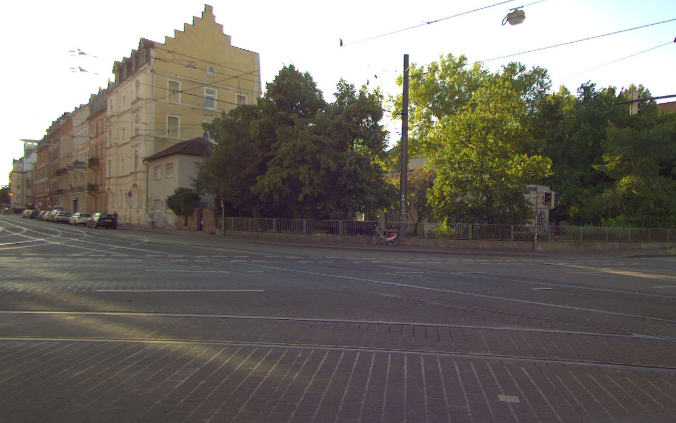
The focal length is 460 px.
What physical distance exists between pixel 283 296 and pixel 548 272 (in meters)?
8.59

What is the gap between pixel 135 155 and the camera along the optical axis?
48703 millimetres

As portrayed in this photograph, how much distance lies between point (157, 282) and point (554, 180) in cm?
4577

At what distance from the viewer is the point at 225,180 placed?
97.5ft

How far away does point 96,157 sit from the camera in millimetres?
65755

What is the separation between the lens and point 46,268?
1106 centimetres

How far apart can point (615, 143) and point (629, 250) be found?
11.8m

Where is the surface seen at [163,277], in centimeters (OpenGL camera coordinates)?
(-381, -139, -1043)

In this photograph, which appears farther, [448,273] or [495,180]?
[495,180]

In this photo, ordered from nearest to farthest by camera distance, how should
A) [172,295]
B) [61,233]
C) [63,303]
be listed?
[63,303], [172,295], [61,233]

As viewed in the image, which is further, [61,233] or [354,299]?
[61,233]

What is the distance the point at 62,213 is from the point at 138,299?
61.6 meters

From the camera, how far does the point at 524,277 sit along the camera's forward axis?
1200cm

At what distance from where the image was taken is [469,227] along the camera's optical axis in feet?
89.5

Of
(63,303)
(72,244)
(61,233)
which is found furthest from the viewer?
(61,233)

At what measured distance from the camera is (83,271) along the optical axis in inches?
431

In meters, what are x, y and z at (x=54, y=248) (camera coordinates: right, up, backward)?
(-9.64, -1.23, -16.53)

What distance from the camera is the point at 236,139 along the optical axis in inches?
1207

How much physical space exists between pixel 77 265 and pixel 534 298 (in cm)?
1067

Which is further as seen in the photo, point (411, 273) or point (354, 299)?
point (411, 273)

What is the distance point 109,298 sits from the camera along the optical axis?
7868 millimetres

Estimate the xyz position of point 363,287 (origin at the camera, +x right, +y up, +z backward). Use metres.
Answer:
(0.54, -1.53, -9.61)

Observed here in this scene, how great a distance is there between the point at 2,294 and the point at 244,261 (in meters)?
6.42
